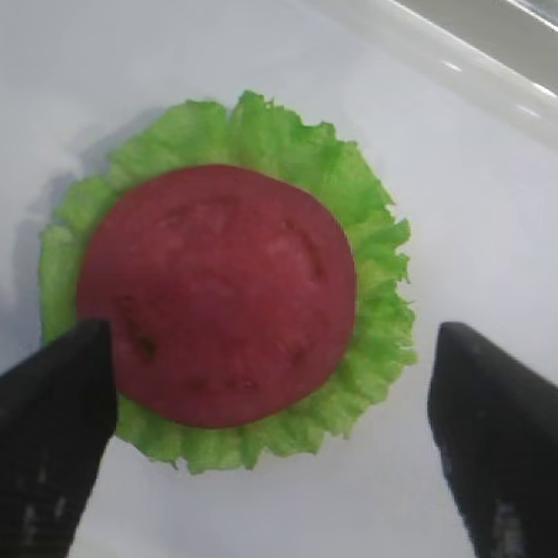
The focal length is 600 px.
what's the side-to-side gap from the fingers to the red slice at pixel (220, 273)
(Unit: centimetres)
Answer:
1.5 cm left.
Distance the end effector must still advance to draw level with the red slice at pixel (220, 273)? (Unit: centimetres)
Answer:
Approx. 5.0 cm.
